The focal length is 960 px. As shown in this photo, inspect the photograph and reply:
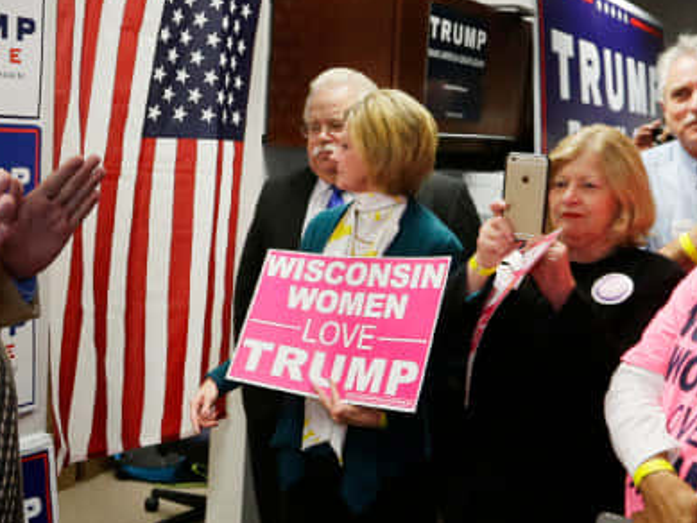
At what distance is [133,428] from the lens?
3.01 metres

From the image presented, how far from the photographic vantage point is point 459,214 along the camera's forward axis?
276cm

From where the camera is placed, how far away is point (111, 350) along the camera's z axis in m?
2.92

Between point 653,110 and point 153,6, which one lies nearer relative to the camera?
point 153,6

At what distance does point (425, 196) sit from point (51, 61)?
108 centimetres

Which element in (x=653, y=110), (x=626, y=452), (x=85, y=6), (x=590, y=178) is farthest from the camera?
(x=653, y=110)

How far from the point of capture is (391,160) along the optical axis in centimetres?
235

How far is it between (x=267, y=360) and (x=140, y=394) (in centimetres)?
91

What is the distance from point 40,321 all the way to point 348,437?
89 centimetres

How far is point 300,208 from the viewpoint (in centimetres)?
259

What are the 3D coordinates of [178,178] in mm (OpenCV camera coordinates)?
(-557, -263, 3095)

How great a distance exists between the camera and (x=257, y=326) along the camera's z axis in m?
2.36

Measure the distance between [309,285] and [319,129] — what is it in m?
0.46

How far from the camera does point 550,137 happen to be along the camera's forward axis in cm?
313

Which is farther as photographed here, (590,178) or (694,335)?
(590,178)

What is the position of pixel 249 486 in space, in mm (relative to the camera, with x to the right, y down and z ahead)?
(-364, 822, 3407)

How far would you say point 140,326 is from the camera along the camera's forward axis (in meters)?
3.01

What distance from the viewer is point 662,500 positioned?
1482 millimetres

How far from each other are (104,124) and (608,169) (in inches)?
58.7

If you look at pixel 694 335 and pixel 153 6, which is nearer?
pixel 694 335

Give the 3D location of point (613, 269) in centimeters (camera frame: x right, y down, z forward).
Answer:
(54, 2, 201)

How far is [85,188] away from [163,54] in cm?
169

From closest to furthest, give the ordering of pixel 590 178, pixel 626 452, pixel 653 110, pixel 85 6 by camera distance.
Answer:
pixel 626 452 < pixel 590 178 < pixel 85 6 < pixel 653 110
